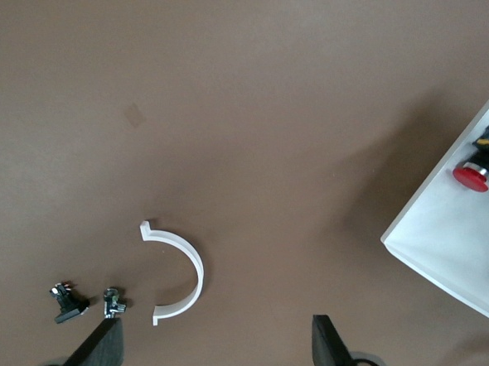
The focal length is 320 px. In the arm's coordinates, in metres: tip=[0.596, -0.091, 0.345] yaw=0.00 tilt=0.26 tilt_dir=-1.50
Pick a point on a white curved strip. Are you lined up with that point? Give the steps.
White curved strip: pixel (162, 310)
Spot straight below the gripper: (228, 164)
Gap right in the image: about -0.124 m
Gap up in the image: about -0.261 m
Image right, in the arm's axes = (cos(yaw), sin(yaw)) = (cos(0.00), sin(0.00)) = (1.000, 0.000)
Image up, in the arm's axes = (-sin(yaw), cos(yaw)) = (0.000, 1.000)
Move = gap right * image right + gap up * image up = -0.124 * (1.000, 0.000) + (-0.261) * (0.000, 1.000) = (-0.124, -0.261) m
Target = tip + move = (0.596, -0.091) + (-0.124, -0.261) = (0.472, -0.352) m
Distance to move = sqrt((-0.124)^2 + (-0.261)^2) = 0.289 m
Lined up (within 0.02 m)? 0.289 >= 0.02, so no
